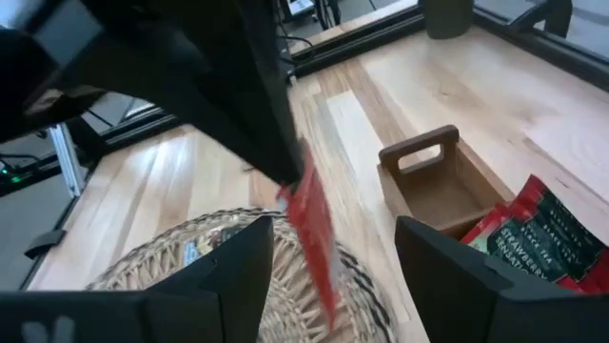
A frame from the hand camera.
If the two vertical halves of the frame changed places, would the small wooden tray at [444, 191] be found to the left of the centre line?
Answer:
yes
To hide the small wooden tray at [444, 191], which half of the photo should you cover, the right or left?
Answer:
right
